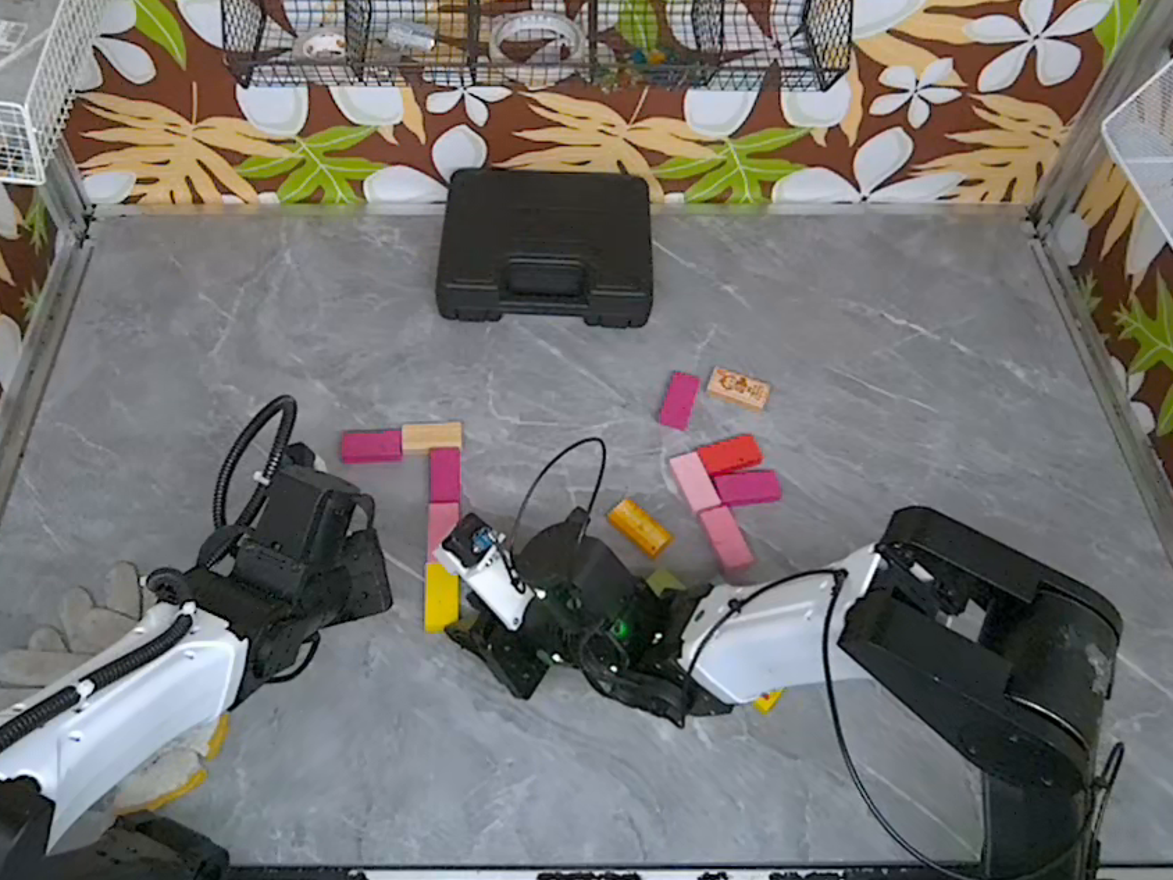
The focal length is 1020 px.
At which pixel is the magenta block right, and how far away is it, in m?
(733, 487), 1.026 m
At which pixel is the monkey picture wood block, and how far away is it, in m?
(727, 384), 1.059 m
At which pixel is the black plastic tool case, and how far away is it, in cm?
(603, 220), 116.9 cm
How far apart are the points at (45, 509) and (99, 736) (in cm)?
54.2
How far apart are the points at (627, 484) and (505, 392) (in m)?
0.16
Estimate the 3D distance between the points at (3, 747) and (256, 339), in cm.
67.7
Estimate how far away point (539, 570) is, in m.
0.73
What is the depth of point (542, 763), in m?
0.84
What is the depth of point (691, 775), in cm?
83.4
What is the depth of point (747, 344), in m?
1.11
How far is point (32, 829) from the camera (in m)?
0.42
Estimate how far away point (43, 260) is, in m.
1.22
